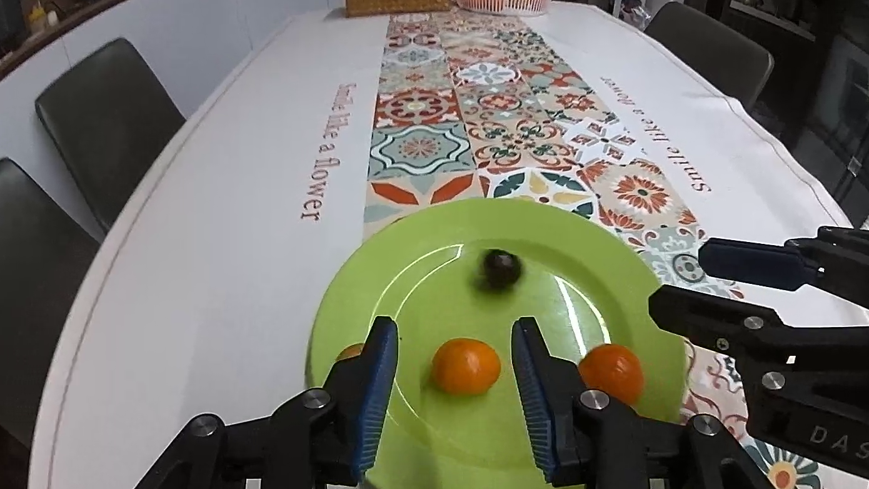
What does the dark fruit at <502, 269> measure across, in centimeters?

2.5 cm.

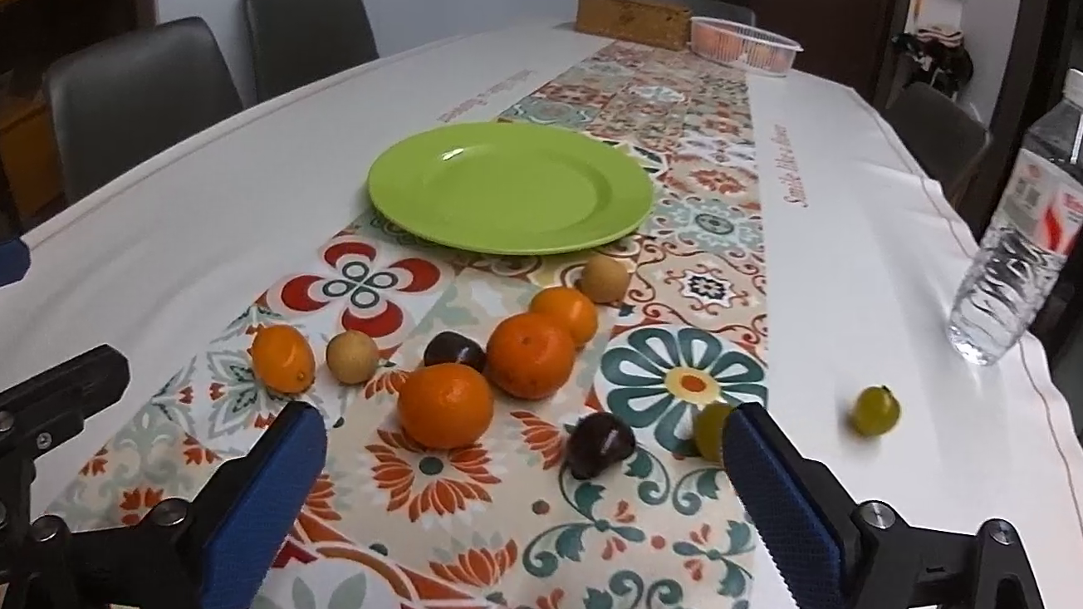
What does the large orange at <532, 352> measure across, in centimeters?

4.0 cm.

